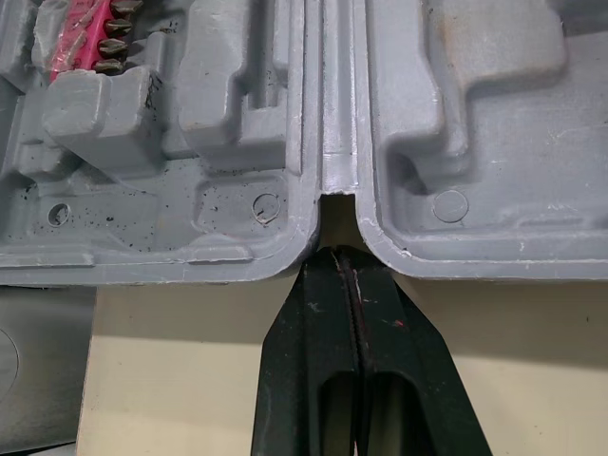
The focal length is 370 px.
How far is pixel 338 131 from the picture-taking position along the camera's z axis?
87 millimetres

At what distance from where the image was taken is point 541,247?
7.0 centimetres

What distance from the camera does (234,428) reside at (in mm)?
95

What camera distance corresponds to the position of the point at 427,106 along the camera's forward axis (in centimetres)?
8.8

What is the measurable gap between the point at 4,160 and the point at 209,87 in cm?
8.4

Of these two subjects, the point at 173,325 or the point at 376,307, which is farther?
the point at 173,325

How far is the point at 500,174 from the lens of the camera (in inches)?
3.51

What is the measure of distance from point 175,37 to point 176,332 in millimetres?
95

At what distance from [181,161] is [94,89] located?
0.110 ft

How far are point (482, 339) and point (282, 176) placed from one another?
0.06 meters

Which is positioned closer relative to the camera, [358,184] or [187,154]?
[358,184]

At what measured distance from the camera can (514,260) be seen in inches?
2.76

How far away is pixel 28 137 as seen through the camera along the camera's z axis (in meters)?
0.13

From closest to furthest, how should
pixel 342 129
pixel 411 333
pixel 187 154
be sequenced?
1. pixel 411 333
2. pixel 342 129
3. pixel 187 154

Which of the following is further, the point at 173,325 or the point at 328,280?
the point at 173,325

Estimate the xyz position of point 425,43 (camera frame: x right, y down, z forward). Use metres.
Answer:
(0.030, -0.047, 0.092)

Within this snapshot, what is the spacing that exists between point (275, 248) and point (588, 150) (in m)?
0.08

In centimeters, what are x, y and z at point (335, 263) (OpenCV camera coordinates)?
(0.7, 0.8, 8.3)

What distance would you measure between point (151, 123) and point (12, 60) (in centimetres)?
6.8

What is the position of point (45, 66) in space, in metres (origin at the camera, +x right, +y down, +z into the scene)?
(-0.087, -0.054, 0.122)

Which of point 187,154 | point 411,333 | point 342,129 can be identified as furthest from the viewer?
point 187,154

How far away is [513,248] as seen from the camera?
71mm

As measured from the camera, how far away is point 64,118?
0.11m
